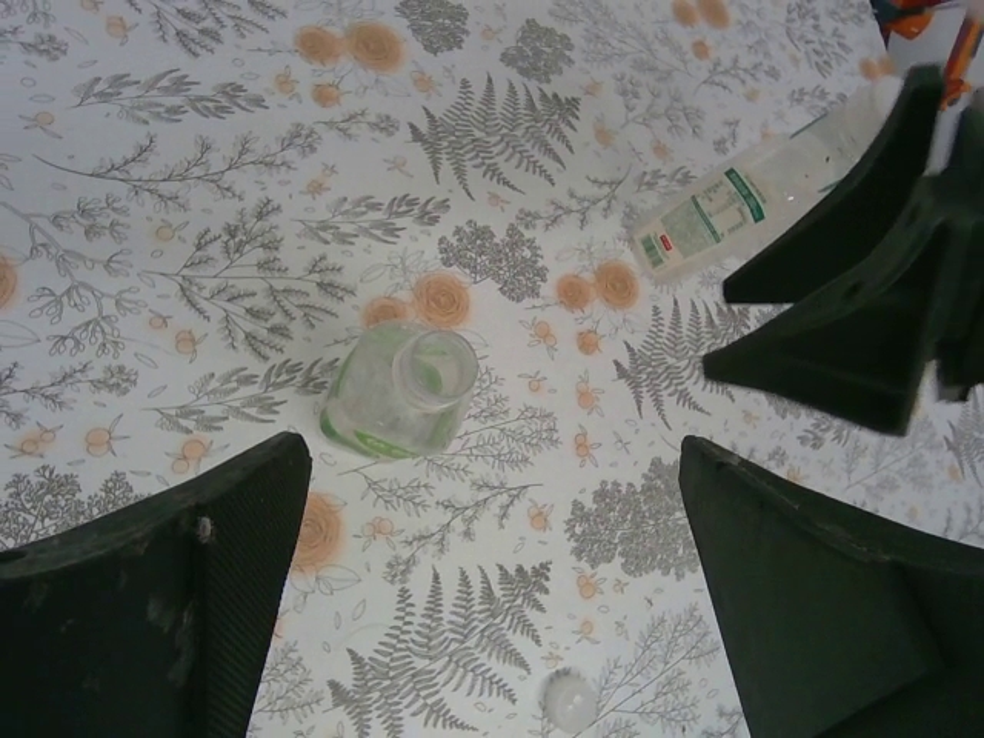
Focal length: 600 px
If you reflected this image in a mirror held along its side edge, would the reflection show the labelled bottle at (x=749, y=200) to the left or right of the white cap at (x=569, y=698)?
Left.

The arm nudges the white cap at (x=569, y=698) directly toward the labelled bottle at (x=749, y=200). In which image direction does the white cap at (x=569, y=698) move, left or right?
Right.

